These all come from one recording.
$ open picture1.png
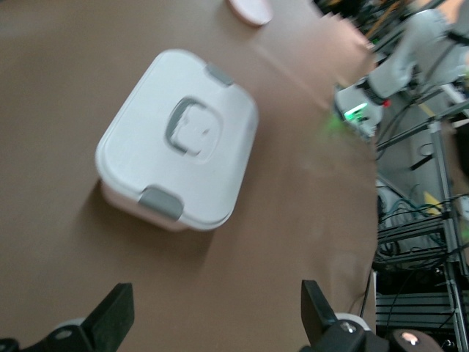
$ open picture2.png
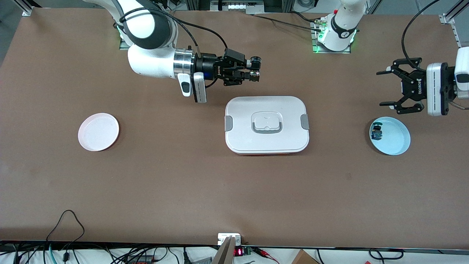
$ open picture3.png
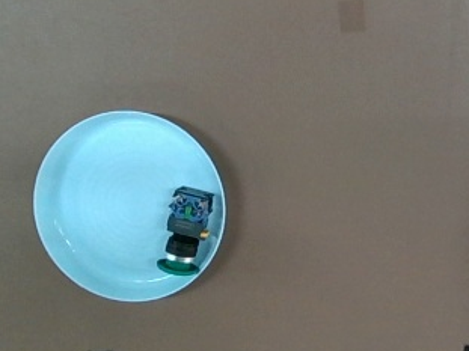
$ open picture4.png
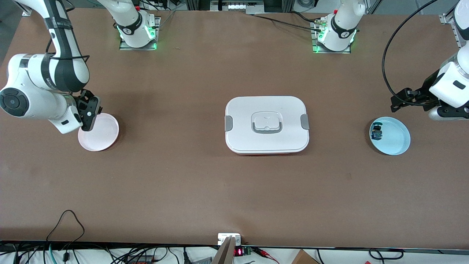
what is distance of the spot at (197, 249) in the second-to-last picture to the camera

56.7 cm

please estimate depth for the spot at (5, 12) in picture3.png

58.8 cm

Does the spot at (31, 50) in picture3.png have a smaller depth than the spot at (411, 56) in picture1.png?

yes

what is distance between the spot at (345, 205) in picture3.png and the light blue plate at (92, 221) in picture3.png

24.9 cm

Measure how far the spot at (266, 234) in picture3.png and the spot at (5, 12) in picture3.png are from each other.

32.7 cm

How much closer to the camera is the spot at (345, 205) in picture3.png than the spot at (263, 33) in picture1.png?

49.6 cm

